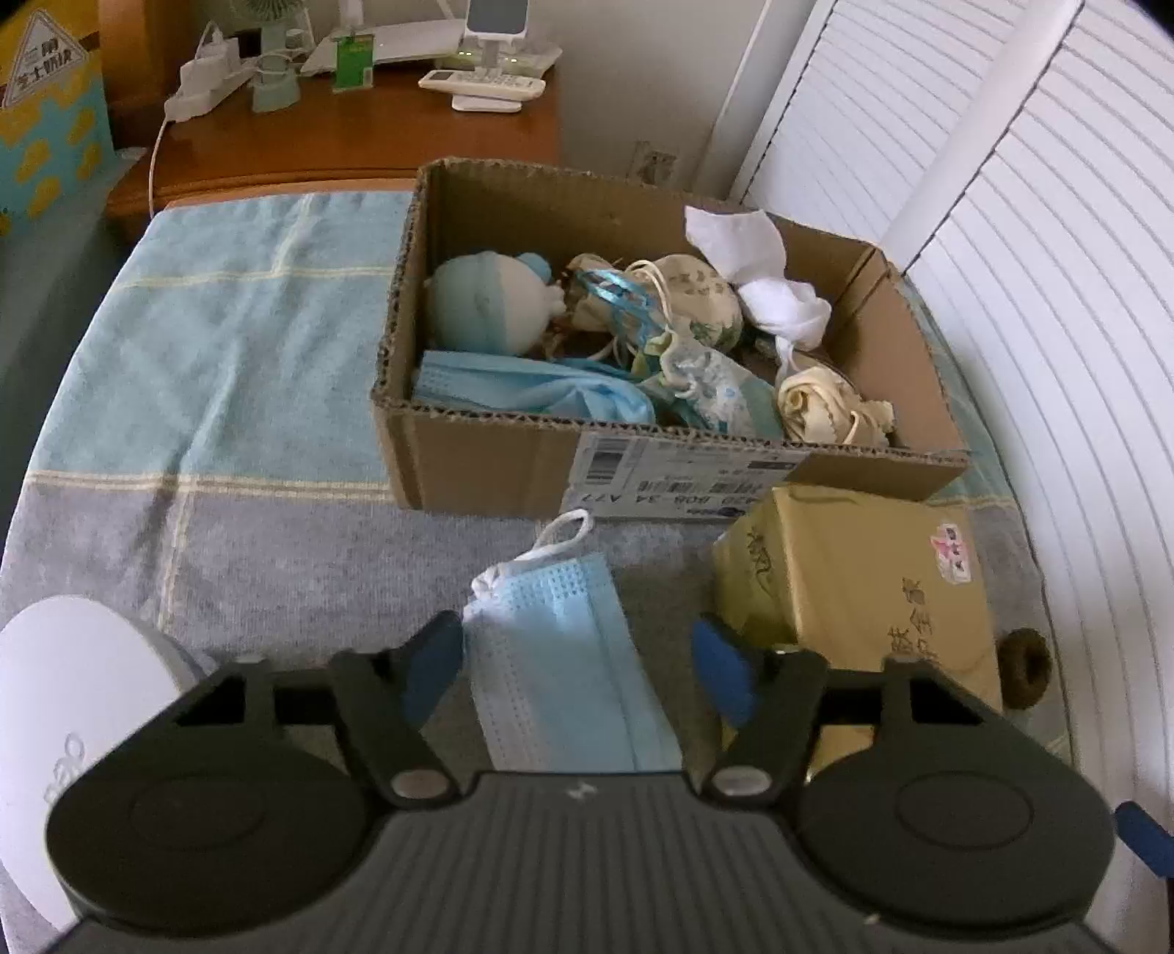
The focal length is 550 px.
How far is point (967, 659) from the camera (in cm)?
14.7
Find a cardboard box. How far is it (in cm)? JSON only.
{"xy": [853, 577], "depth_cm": 15.2}
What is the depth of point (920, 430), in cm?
21.0
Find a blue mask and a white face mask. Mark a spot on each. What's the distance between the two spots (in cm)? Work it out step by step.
Blue mask: at (454, 379), depth ≈ 17.3 cm
White face mask: at (564, 697), depth ≈ 15.1 cm
Offset across the image ≈ 10.4 cm
Depth offset = 17.3 - 15.1 = 2.2 cm
Total distance = √(offset across the image² + depth offset²) = √(10.4² + 2.2²) = 10.6 cm
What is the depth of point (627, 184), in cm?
21.3
